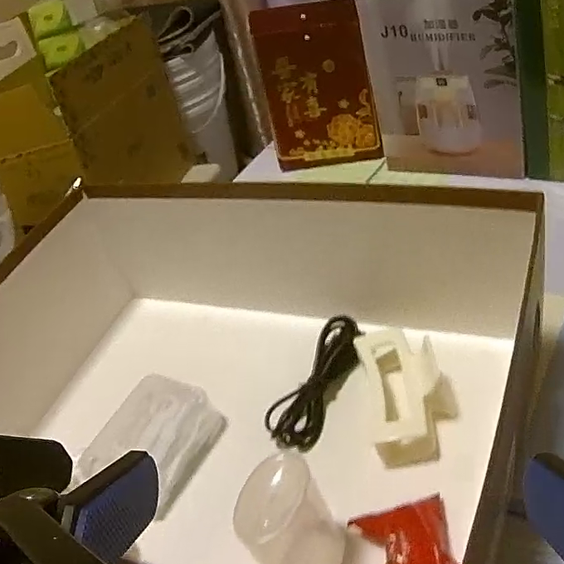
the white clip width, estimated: 4.1 centimeters
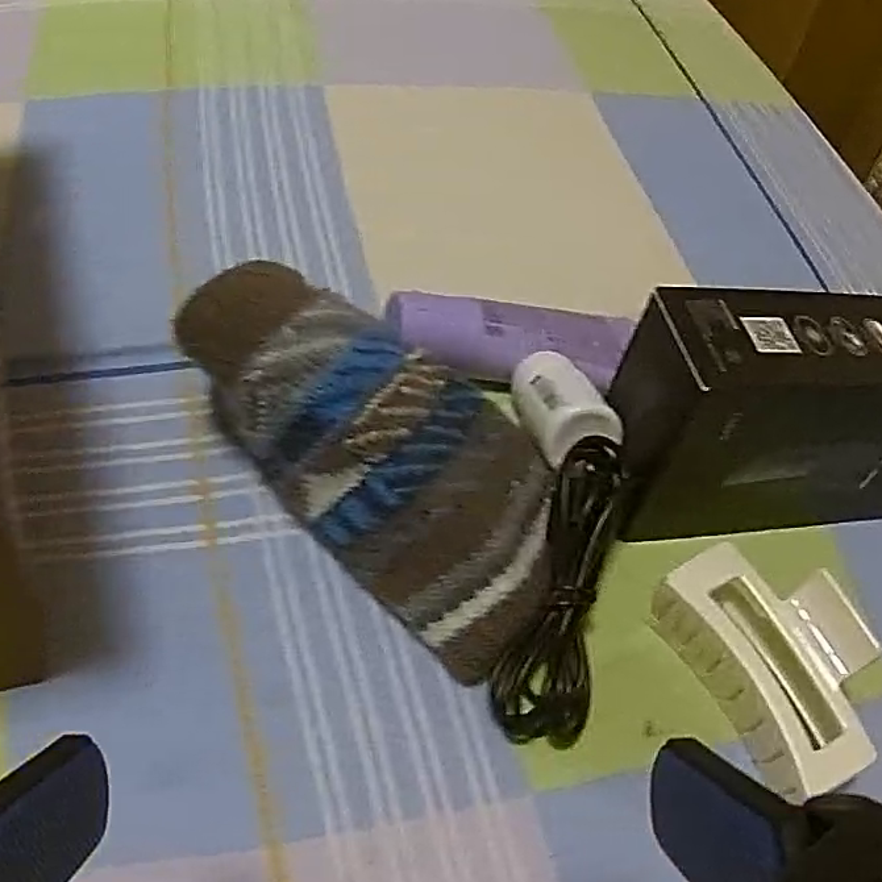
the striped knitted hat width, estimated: 7.0 centimeters
